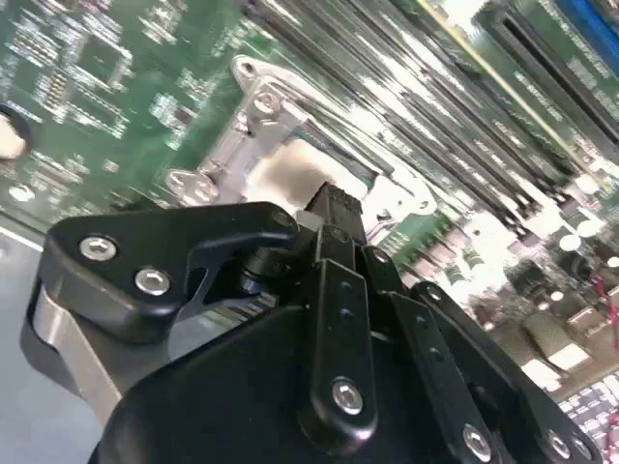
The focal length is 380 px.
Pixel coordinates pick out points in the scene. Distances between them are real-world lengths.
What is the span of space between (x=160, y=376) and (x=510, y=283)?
0.200 meters

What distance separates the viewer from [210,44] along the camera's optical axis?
0.476 feet

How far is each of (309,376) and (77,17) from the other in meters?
0.152

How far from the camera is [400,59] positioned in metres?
0.150

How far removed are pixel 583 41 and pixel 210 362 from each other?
0.574 feet

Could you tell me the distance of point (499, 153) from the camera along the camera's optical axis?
0.171m

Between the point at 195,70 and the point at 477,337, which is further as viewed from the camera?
the point at 195,70

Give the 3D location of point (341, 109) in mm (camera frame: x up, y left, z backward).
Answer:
(50, -14, -160)

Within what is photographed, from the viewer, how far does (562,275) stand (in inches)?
8.07

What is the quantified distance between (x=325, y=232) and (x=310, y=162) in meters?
0.058

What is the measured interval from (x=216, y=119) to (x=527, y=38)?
0.415ft

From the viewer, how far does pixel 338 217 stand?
141 millimetres

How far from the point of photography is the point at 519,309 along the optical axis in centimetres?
21.8

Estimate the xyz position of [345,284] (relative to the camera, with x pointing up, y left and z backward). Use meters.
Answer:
(-0.014, -0.009, -0.094)

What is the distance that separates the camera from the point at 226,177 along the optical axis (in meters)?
0.172

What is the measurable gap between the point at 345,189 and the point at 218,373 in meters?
0.124

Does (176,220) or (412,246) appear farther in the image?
(412,246)

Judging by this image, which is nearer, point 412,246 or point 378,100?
point 378,100

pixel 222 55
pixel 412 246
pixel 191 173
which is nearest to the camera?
pixel 222 55

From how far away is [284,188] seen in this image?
0.575 ft

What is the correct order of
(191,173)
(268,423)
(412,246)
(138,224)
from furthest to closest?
(412,246), (191,173), (138,224), (268,423)

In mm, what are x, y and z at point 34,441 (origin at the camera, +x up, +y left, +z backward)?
(-155, 200, -277)

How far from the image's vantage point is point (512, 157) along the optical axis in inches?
6.78
